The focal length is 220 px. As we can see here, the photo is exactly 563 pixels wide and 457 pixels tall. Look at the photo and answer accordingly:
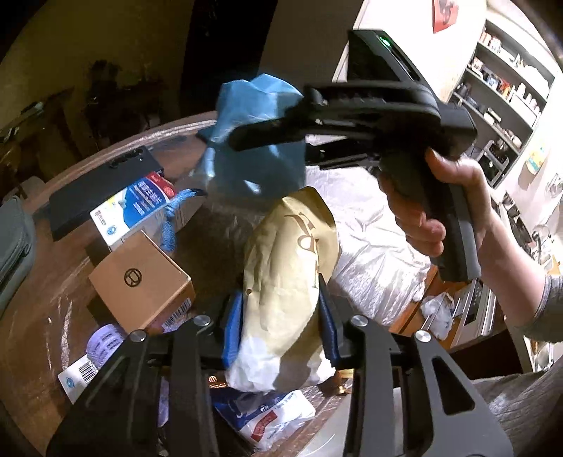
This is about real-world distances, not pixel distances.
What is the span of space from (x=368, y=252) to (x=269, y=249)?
0.141 meters

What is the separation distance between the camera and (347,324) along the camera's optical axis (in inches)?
2.91

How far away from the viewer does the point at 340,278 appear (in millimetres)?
178

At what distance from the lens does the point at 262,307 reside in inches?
3.40

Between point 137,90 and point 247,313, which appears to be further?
point 137,90

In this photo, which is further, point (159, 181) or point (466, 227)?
point (159, 181)

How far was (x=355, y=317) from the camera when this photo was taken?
0.249 ft

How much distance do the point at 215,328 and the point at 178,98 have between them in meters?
1.898

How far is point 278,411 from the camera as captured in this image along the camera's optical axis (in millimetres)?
103

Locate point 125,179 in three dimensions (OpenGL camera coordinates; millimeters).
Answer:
(-168, 54, -187)

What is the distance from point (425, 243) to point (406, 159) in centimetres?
6.4

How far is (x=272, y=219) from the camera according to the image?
107mm

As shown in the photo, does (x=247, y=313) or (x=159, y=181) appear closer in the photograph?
(x=247, y=313)

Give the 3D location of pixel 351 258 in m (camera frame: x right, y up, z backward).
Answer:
(0.067, -0.027, -0.195)

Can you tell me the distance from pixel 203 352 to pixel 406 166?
154 mm

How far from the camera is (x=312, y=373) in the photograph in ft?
0.255

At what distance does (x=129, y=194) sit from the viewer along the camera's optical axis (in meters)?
0.142

